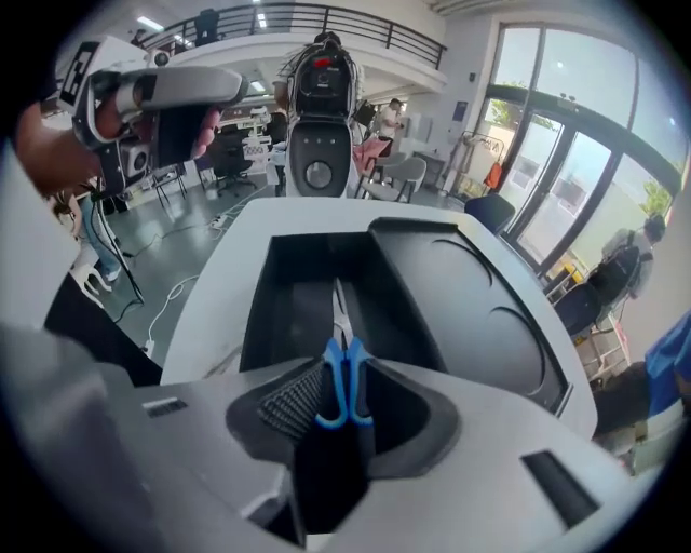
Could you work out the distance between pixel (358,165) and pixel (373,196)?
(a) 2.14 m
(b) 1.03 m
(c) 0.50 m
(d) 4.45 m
(b)
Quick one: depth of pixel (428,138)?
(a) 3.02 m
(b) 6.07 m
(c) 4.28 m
(a)
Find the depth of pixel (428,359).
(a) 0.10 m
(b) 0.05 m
(a)
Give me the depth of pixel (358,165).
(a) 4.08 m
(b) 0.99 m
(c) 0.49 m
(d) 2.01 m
(d)
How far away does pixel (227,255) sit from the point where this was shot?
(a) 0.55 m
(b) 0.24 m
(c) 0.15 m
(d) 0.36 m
(b)
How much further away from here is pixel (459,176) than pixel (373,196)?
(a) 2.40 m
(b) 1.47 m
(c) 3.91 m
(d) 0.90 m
(b)
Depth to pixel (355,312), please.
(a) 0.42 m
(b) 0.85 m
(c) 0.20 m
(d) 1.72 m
(c)
